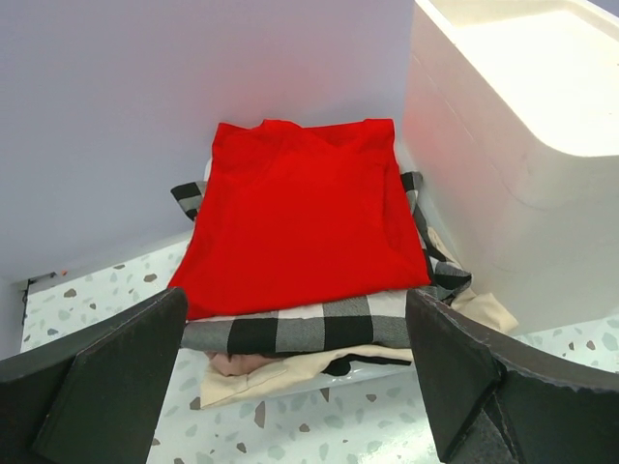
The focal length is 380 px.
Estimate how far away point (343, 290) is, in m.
0.325
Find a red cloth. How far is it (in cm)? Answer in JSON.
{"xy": [304, 222], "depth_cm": 41.4}
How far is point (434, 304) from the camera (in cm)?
12.0
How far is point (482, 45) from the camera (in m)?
0.374
